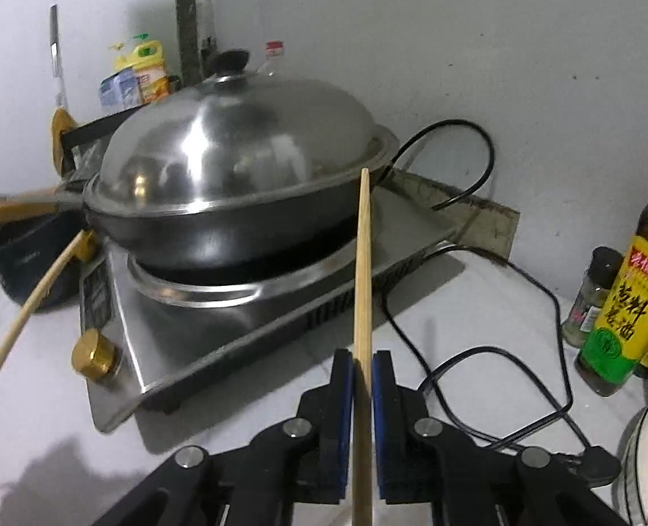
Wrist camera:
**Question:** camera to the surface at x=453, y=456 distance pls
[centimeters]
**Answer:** about 6.5 cm

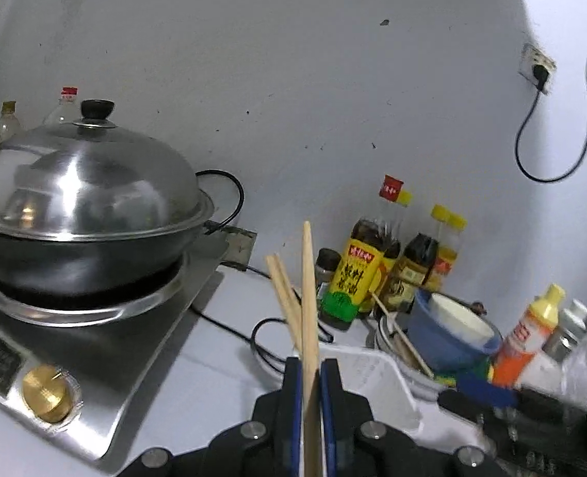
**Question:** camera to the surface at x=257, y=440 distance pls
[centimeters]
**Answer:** about 7.0 cm

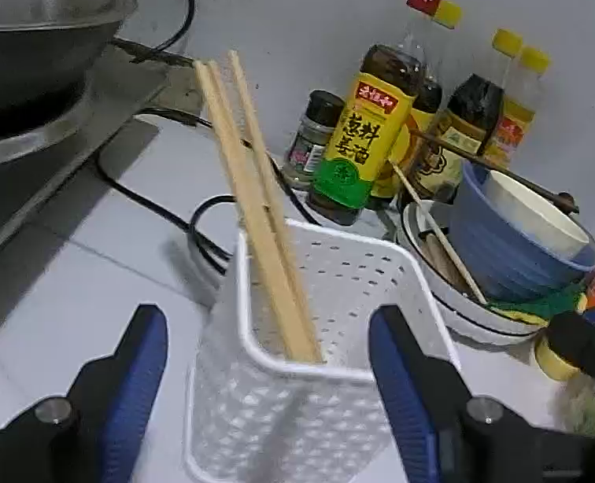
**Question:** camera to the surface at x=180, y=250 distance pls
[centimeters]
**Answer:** about 38.1 cm

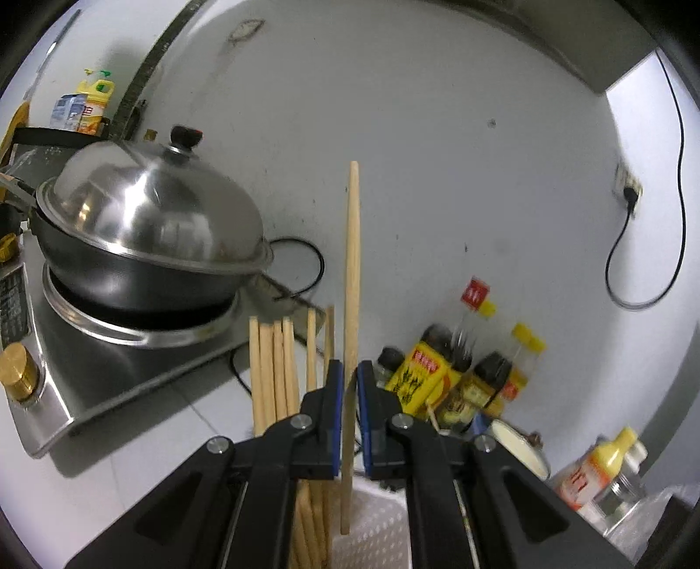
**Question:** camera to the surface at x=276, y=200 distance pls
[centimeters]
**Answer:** about 48.1 cm

